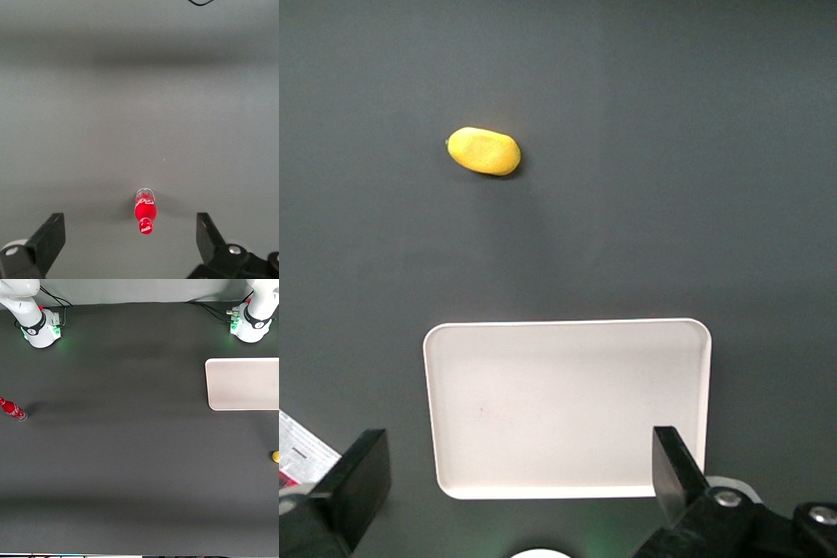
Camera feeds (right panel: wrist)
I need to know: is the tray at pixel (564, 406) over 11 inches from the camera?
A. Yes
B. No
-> A
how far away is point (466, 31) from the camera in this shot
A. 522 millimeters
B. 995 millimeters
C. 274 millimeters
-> A
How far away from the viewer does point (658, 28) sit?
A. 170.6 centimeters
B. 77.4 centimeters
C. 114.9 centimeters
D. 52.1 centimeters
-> D
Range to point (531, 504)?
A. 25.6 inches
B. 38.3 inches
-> A
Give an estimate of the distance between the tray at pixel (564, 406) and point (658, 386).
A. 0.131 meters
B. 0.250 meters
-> A
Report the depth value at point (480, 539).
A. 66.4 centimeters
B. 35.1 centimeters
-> A
